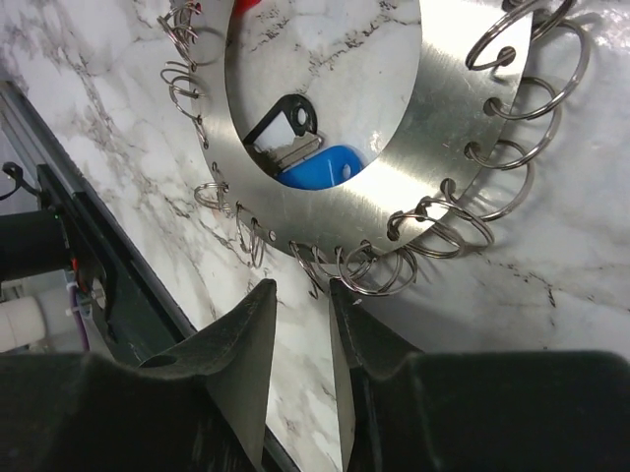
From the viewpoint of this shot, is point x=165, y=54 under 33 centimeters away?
Yes

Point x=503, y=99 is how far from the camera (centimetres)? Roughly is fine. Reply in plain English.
9 centimeters or so.

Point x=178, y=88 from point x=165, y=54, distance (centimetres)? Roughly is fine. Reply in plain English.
Approximately 3 centimeters.

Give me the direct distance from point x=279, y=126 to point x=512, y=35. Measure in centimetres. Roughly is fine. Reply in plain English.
It's about 9 centimeters.

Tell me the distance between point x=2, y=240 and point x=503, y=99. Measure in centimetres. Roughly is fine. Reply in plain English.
Straight line: 41 centimeters.

